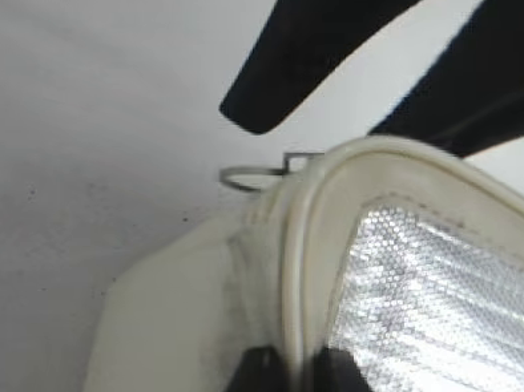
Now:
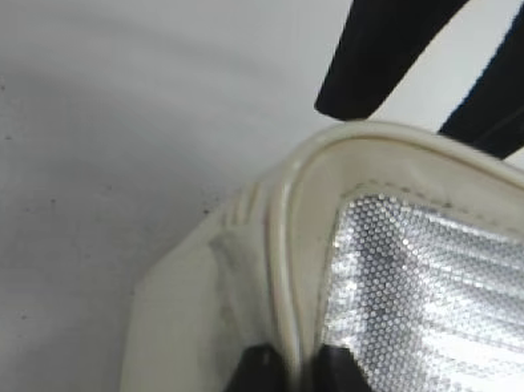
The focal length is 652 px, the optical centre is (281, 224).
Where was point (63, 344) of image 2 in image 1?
[27, 339]
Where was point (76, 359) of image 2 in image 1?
[39, 355]
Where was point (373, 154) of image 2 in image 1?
[397, 169]
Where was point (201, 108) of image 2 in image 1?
[190, 116]
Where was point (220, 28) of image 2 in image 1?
[215, 41]
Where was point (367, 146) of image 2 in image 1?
[393, 161]
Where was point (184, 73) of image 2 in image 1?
[176, 80]
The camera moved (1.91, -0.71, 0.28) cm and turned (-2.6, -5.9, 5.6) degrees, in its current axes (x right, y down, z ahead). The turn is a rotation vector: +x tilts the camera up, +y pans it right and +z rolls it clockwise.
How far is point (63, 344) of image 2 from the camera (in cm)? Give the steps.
In image 1: (27, 339)
Lens distortion: small
Corrected for the turn = (27, 339) rotated by (2.6, 5.9, -5.6) degrees = (113, 326)
Shift in x = 113 − 63 = 50 px
Pixels from centre = 113 − 281 = -168 px
Depth = (focal length × move right − pixels from centre × move ahead) / shift = (652 × 1.91 − (-168) × 0.28) / 50 = (1245.32 − (-47.04)) / 50 = 1292.36 / 50 = 25.8 cm
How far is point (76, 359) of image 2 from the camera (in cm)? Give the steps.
In image 1: (39, 355)
Lens distortion: small
Corrected for the turn = (39, 355) rotated by (2.6, 5.9, -5.6) degrees = (126, 340)
Shift in x = 126 − 76 = 50 px
Pixels from centre = 126 − 281 = -155 px
Depth = (focal length × move right − pixels from centre × move ahead) / shift = (652 × 1.91 − (-155) × 0.28) / 50 = (1245.32 − (-43.4)) / 50 = 1288.72 / 50 = 25.8 cm
